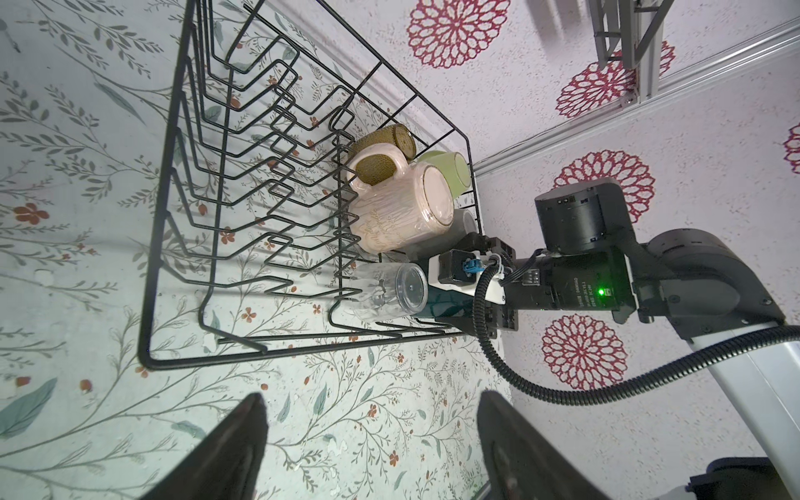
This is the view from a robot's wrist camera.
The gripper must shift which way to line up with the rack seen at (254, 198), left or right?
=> left
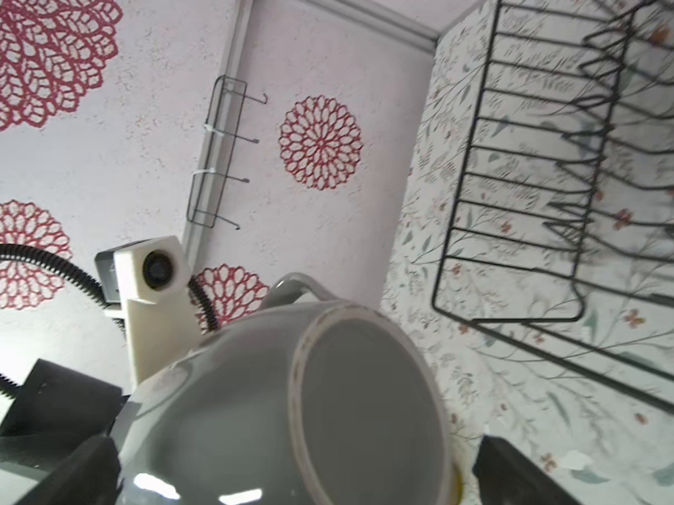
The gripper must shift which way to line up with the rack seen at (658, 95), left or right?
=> right
